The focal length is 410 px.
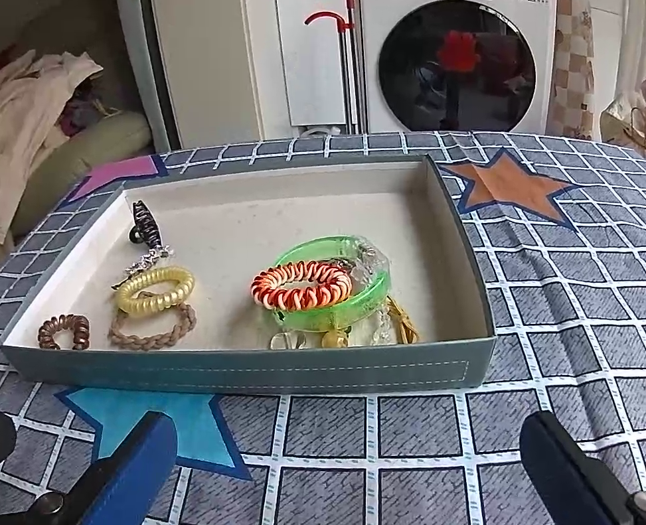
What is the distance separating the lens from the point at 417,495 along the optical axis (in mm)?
147

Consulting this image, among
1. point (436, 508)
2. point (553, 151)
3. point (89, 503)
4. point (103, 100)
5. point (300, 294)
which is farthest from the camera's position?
point (103, 100)

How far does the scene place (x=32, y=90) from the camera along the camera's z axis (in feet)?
2.931

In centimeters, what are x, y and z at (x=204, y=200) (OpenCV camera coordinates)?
(-11.1, -5.9, 36.9)

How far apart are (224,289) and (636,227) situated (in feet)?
1.133

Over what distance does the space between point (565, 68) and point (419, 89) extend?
517 mm

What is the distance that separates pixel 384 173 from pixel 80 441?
30.3 centimetres

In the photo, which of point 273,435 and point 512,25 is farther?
point 512,25

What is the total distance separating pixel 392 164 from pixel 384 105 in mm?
1005

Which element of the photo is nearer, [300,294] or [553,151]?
[300,294]

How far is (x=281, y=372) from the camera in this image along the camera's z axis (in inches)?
7.24

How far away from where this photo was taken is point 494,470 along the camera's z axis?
0.491ft

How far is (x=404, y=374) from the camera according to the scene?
0.595 feet

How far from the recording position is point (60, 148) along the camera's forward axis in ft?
3.028

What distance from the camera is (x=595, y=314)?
210 mm

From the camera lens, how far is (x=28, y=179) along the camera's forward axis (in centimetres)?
87.5

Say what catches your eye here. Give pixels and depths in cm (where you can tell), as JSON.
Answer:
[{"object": "table", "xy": [623, 310], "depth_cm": 21.3}, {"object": "yellow coil tie", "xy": [157, 290]}, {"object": "braided tie", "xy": [152, 327]}, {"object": "red-white coil tie", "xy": [301, 285]}, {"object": "grey-blue tray", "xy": [251, 370], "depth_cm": 18.5}, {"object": "brown coil tie", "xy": [64, 332]}]

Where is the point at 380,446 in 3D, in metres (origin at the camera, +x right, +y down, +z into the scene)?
(0.025, 0.082, 0.169)
